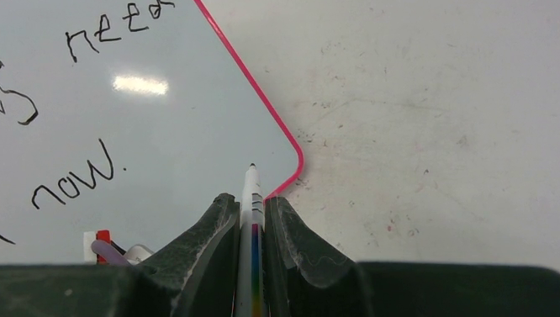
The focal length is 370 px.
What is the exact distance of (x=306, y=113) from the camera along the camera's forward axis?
451 mm

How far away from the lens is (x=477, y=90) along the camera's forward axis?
43.1 centimetres

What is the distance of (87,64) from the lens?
1.031 ft

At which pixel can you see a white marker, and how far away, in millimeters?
(251,234), 121 millimeters

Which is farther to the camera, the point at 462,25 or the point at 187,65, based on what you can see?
the point at 462,25

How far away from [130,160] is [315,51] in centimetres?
28.8

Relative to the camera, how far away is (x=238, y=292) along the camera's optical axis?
0.322 feet

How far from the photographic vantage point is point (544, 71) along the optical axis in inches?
16.92

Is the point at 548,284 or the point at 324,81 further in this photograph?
the point at 324,81

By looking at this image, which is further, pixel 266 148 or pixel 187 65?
pixel 266 148

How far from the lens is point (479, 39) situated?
0.464 meters

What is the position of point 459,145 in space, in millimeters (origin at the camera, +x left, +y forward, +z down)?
(-193, 404, -14)

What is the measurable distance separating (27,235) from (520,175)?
47.0cm

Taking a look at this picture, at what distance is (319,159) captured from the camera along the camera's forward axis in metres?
0.421

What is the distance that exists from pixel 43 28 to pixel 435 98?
409mm

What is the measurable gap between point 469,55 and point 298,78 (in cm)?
21.0

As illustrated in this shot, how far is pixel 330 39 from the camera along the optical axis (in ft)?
1.649

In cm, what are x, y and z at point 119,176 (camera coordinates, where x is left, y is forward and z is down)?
(14.8, 32.9, 1.7)
